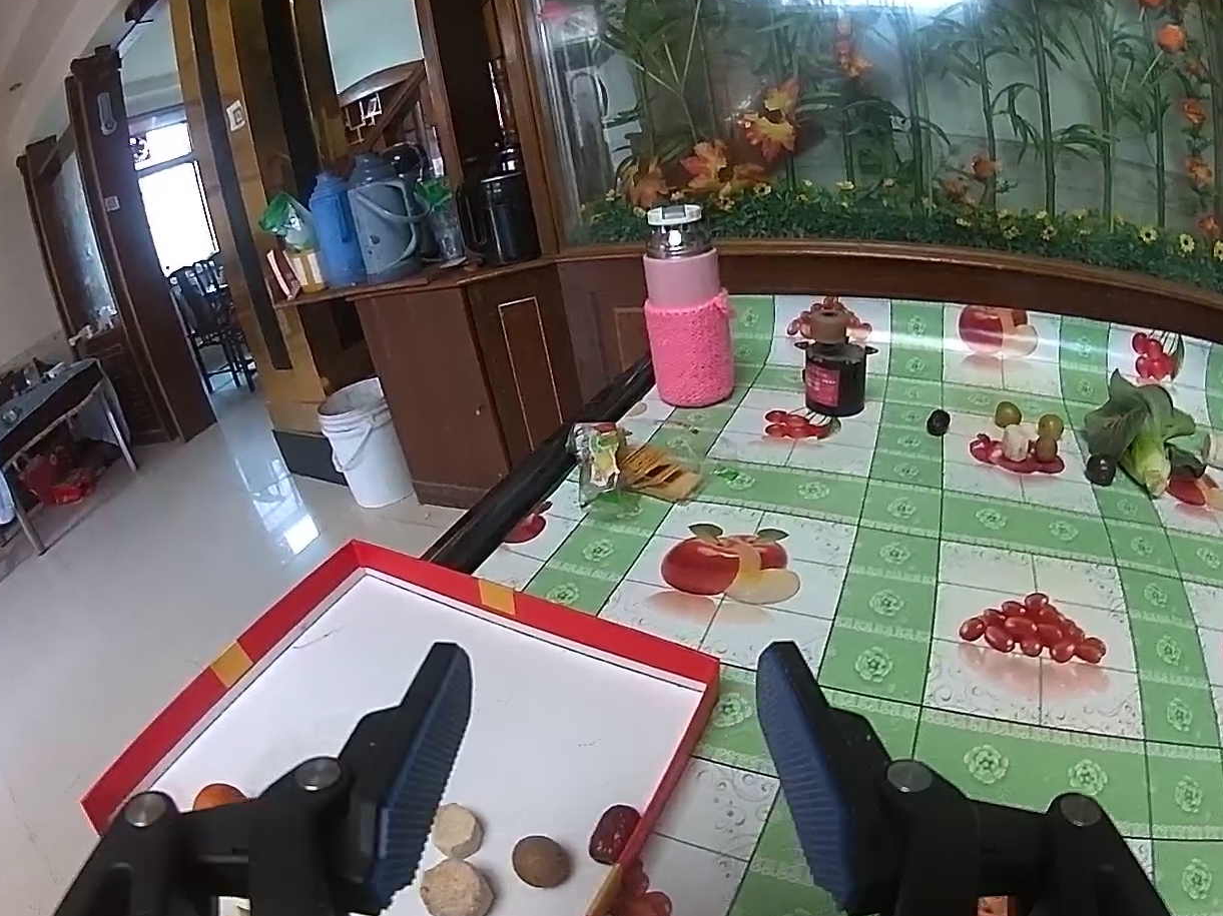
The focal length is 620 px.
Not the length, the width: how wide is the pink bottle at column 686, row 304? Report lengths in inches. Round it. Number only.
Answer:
3
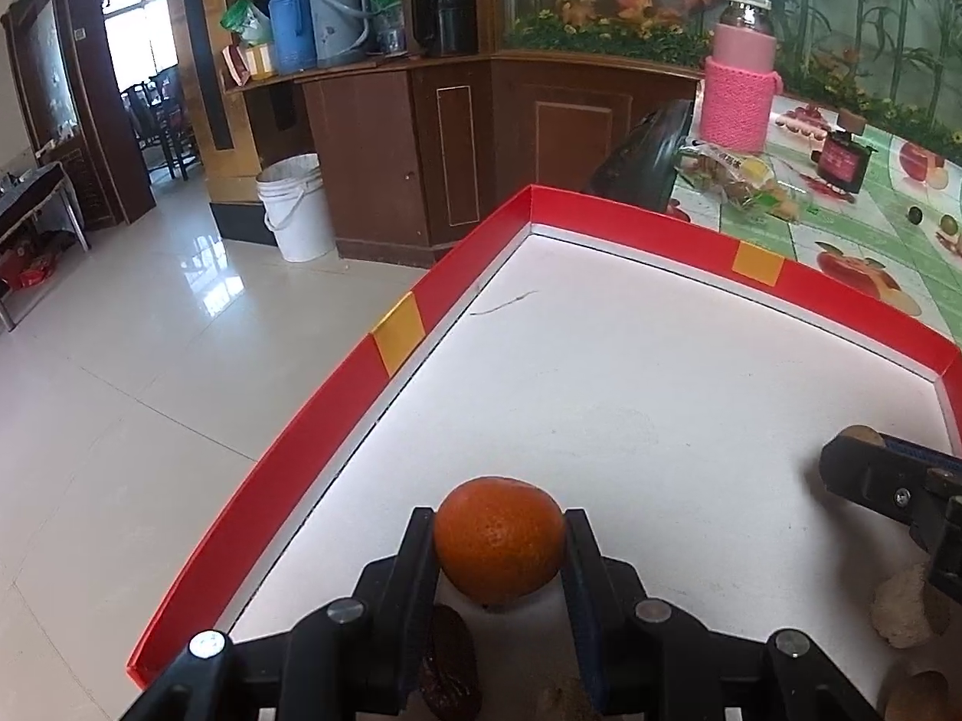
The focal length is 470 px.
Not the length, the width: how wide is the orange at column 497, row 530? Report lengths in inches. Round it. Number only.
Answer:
1
